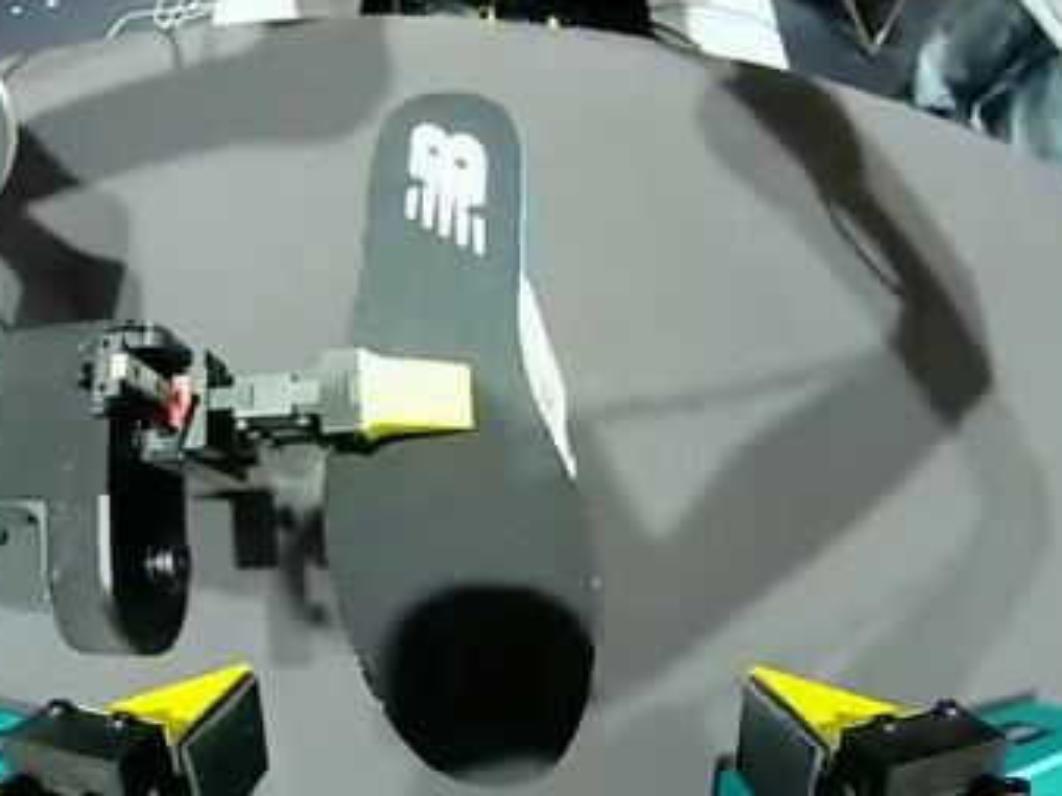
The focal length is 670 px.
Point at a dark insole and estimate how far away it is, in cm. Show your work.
Position in the image: (452, 531)
Endpoints: (334, 462), (547, 425)
Size in pixels = sqrt((547 - 334)**2 + (462 - 425)**2) = 216 px
True size ~ 7.2 cm
Distance from the camera = focal length * true size / size in pixels = 670 * 7.2 / 216 = 22.3 cm
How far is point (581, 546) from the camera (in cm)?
21.8
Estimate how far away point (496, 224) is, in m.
0.237
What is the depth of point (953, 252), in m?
0.541
